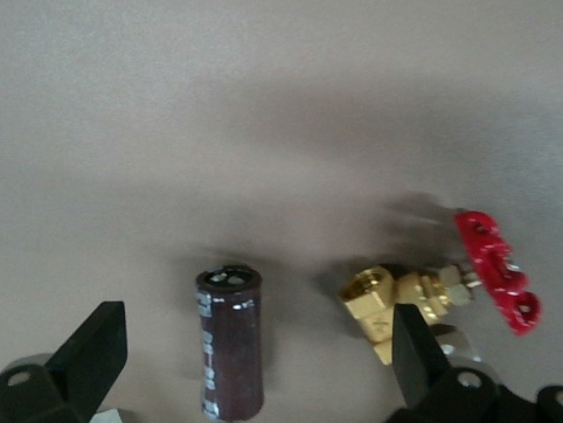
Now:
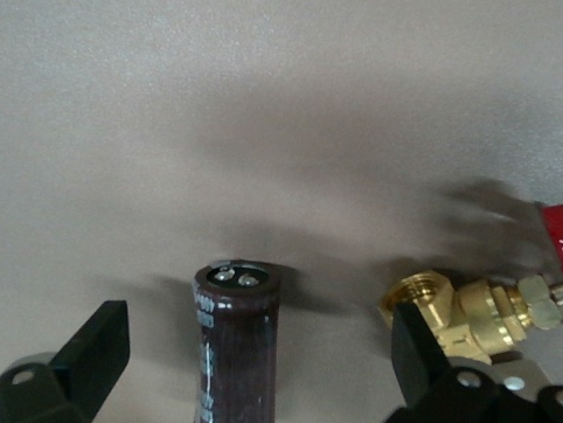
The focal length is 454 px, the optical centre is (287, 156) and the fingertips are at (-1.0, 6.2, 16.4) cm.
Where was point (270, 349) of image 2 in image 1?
[256, 332]
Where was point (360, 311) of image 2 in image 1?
[326, 299]
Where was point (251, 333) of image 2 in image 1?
[240, 320]
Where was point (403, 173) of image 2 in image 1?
[356, 190]
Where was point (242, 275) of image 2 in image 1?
[231, 276]
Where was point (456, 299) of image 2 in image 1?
[394, 287]
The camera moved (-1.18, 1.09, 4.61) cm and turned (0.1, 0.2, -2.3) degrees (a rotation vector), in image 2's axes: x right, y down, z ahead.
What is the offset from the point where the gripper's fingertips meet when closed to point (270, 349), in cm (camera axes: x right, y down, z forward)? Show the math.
Same point in image 1: (256, 332)
Lens distortion: small
Without the rotation = (256, 332) rotated by (-0.1, -0.2, 2.3) degrees = (247, 332)
Shift in x = 247 - 270 = -23 px
Pixels from centre = 247 - 287 = -40 px
Depth = (focal length · move right - pixels from centre · move ahead) / shift = (454 · (-1.18) - (-40) · 4.61) / (-23) = (-535.72 - (-184.4)) / (-23) = -351.32 / (-23) = 15.3 cm
Right of the camera = (x - centre x) · depth / focal length = (270 - 287) · 15.3 / 454 = -0.6 cm
Down from the camera = (y - centre y) · depth / focal length = (349 - 156) · 15.3 / 454 = 6.5 cm
Offset = (right, down, depth) - fingertips = (-0.6, 6.5, 15.3) - (-1.0, 6.2, 16.4) = (0.4, 0.3, -1.1) cm
Would the fingertips close on that exact spot? yes
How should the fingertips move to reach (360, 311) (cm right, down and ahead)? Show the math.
Same point in image 1: (326, 299)
Lens distortion: small
Without the rotation = (326, 299) rotated by (-0.1, -0.2, 2.3) degrees = (319, 301)
Shift in x = 319 - 360 = -41 px
Pixels from centre = 319 - 287 = 32 px
Depth = (focal length · move right - pixels from centre · move ahead) / shift = (454 · (-1.18) - 32 · 4.61) / (-41) = (-535.72 - 147.52) / (-41) = -683.24 / (-41) = 16.7 cm
Right of the camera = (x - centre x) · depth / focal length = (360 - 287) · 16.7 / 454 = 2.7 cm
Down from the camera = (y - centre y) · depth / focal length = (311 - 156) · 16.7 / 454 = 5.7 cm
Offset = (right, down, depth) - fingertips = (2.7, 5.7, 16.7) - (-1.0, 6.2, 16.4) = (3.7, -0.5, 0.3) cm
Would the fingertips close on that exact spot? maybe
